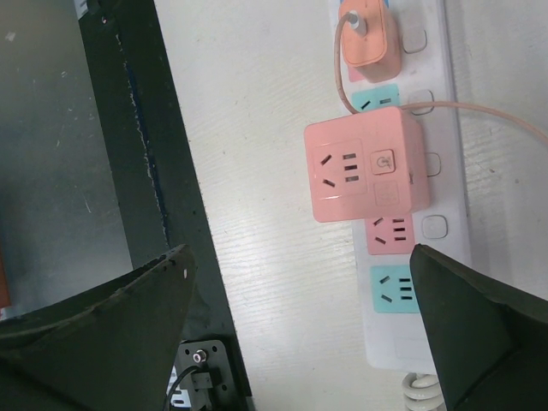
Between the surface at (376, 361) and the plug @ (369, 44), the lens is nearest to the plug @ (369, 44).
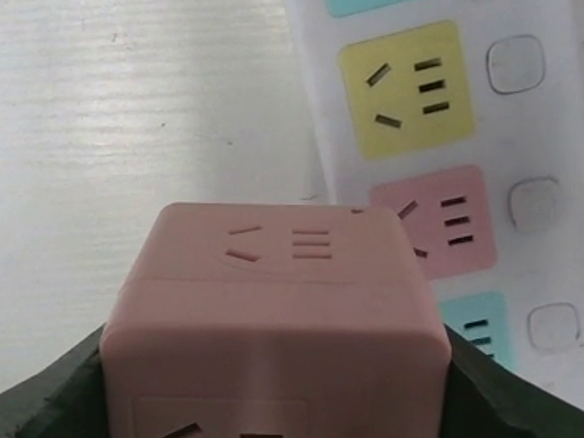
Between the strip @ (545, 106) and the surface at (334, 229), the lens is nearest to the surface at (334, 229).
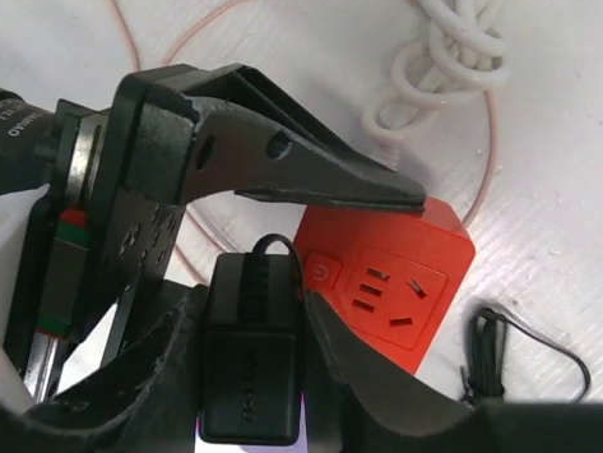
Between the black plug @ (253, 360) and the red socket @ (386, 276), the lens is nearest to the black plug.
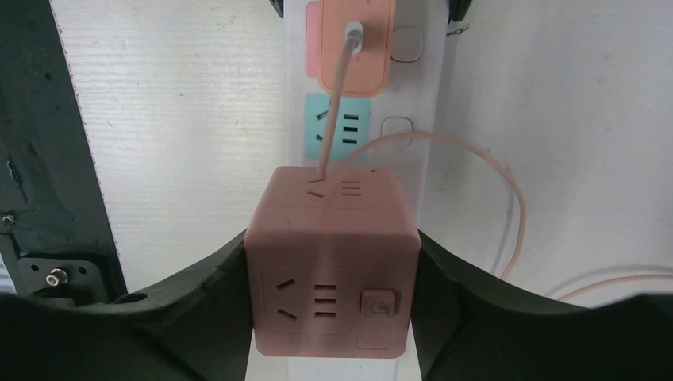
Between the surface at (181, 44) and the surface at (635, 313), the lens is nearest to the surface at (635, 313).
